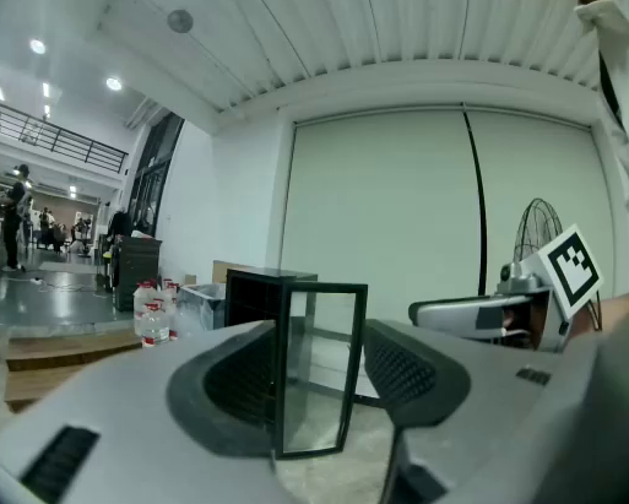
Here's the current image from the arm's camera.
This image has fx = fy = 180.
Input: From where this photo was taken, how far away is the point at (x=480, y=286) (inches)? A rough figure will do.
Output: Approx. 44in.
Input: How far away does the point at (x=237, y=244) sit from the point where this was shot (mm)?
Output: Approx. 1736mm.
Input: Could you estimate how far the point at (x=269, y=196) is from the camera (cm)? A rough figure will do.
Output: Approx. 161cm.
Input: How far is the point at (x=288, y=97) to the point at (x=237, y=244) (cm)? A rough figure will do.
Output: Approx. 162cm.
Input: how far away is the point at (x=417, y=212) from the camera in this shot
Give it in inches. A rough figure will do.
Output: Approx. 51in.
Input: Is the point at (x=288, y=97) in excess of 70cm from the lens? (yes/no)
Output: Yes.
